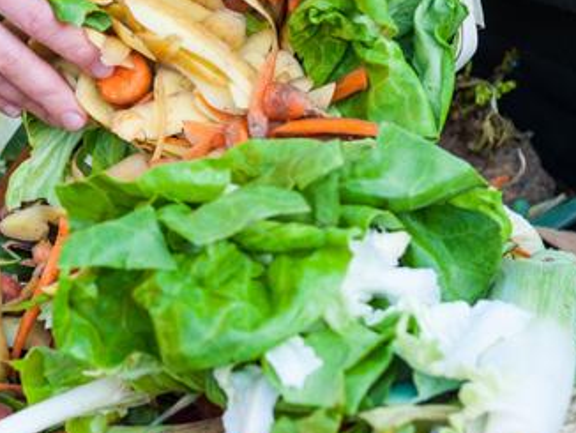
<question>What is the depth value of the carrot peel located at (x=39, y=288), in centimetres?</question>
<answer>97.2</answer>
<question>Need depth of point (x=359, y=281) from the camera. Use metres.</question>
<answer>0.891</answer>
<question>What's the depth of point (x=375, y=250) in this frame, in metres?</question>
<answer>0.901</answer>
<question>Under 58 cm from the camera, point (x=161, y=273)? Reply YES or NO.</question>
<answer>NO</answer>
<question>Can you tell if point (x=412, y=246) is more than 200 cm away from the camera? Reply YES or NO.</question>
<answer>NO</answer>
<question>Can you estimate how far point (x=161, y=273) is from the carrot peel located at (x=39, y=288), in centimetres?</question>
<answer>11.7</answer>
